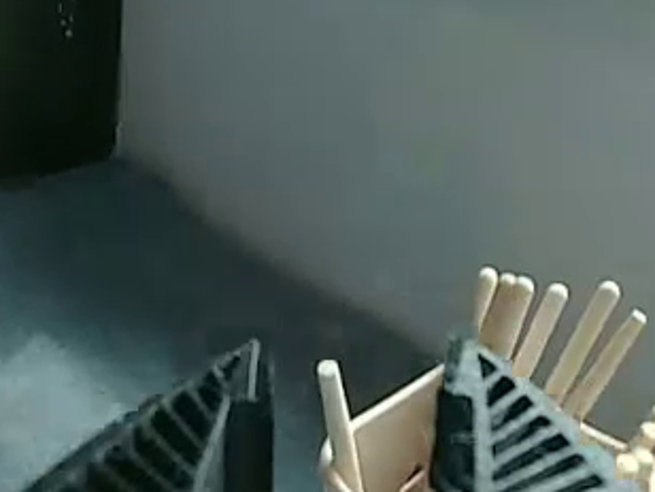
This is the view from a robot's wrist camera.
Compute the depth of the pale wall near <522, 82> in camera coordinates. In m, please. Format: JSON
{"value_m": 0.476}

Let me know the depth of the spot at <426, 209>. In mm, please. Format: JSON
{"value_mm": 545}

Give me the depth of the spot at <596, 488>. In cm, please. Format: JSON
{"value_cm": 9.9}

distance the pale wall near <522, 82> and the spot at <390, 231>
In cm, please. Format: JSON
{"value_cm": 13.3}

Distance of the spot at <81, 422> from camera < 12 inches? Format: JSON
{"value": false}

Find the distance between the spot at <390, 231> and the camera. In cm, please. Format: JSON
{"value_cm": 56.9}

